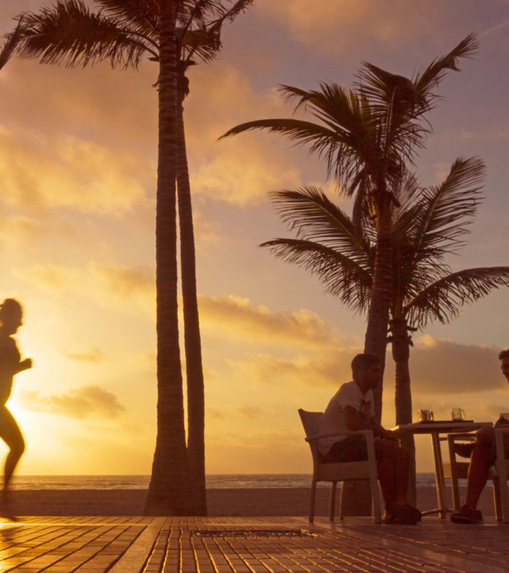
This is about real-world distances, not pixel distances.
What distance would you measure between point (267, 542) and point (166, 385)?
19.2 ft

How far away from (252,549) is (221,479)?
64.5 metres

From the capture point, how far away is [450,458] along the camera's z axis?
7963 millimetres

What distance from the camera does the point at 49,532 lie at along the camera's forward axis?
5129 millimetres

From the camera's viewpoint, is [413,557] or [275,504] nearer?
[413,557]

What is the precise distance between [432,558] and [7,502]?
4.02m

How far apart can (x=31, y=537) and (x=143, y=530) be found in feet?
3.85

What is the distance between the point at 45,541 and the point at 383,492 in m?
3.13

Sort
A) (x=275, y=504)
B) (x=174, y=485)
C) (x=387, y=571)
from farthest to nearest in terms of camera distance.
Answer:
(x=275, y=504) > (x=174, y=485) > (x=387, y=571)

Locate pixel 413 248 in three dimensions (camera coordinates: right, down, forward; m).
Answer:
(3.30, -0.79, 16.96)

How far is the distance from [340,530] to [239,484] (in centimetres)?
4695

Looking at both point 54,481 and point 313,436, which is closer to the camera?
point 313,436

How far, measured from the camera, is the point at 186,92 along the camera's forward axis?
1529 cm

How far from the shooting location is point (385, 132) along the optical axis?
12537 millimetres

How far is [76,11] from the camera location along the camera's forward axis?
13.3 meters

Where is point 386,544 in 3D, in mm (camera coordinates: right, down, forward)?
(762, 1487, 4703)

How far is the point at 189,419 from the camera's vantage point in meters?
13.7

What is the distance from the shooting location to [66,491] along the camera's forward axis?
32.9 m

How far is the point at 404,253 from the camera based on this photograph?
17195 mm

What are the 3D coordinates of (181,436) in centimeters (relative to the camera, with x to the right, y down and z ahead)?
(-94, 193, 1046)

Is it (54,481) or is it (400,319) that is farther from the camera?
(54,481)

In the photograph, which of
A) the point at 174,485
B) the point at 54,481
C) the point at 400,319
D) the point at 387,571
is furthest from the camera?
the point at 54,481

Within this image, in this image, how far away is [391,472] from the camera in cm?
663
